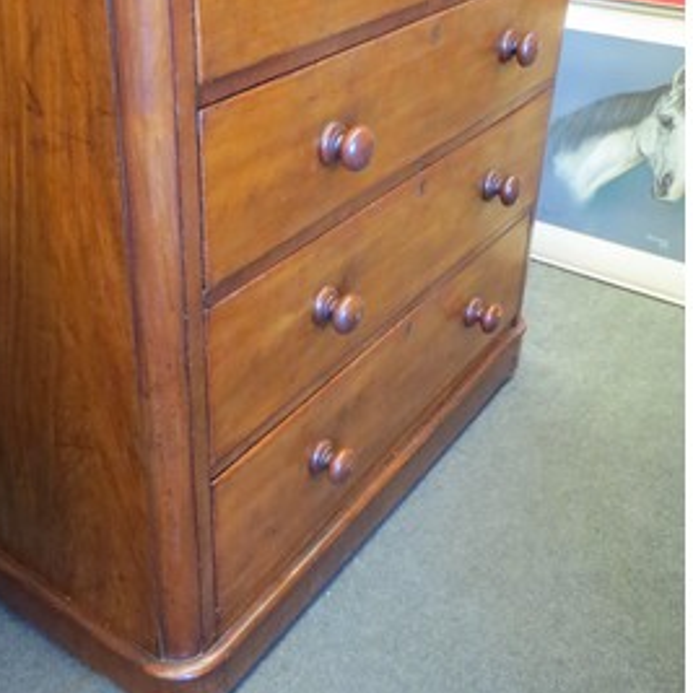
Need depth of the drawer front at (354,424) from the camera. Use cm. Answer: 161.5
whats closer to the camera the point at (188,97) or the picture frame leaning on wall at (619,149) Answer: point at (188,97)
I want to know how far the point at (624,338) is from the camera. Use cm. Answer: 227.2
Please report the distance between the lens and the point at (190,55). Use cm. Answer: 111.6
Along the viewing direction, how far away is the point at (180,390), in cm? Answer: 125.3
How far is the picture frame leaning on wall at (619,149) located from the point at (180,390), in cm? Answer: 144.8
